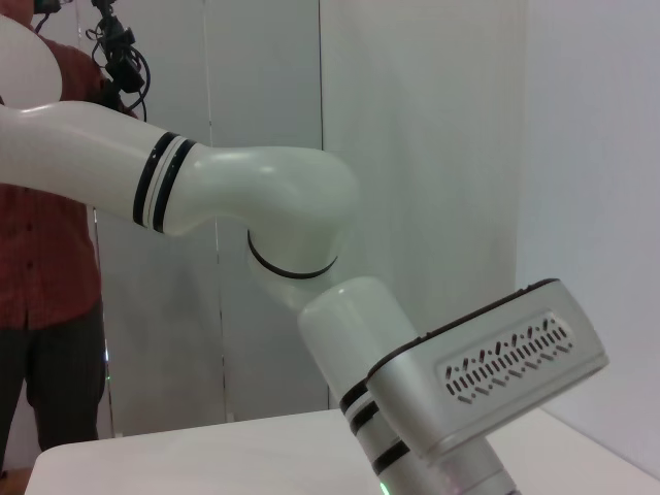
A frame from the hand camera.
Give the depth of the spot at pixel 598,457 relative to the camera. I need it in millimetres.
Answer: 656 millimetres
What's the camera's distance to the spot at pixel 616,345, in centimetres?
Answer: 65.2 centimetres
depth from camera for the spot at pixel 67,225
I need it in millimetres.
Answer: 1316 millimetres
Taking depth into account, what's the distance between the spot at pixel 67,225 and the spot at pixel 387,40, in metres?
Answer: 0.814 metres
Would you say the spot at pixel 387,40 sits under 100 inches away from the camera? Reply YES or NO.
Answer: YES
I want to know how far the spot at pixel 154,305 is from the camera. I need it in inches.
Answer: 69.8 inches
